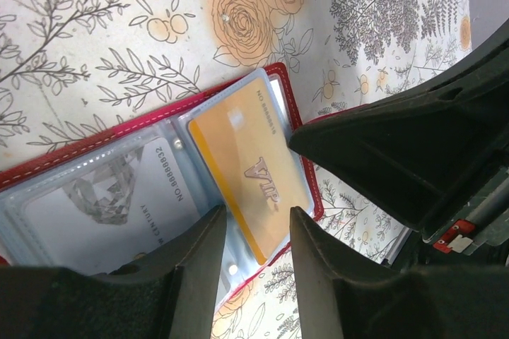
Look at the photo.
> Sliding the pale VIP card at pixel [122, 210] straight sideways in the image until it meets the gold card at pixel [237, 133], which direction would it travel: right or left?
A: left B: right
B
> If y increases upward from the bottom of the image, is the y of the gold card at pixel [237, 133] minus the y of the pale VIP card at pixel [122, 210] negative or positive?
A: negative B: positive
B
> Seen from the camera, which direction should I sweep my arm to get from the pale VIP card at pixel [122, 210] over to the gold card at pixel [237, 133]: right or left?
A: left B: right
B
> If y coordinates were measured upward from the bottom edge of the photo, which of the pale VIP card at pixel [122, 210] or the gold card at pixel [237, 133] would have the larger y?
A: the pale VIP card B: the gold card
B
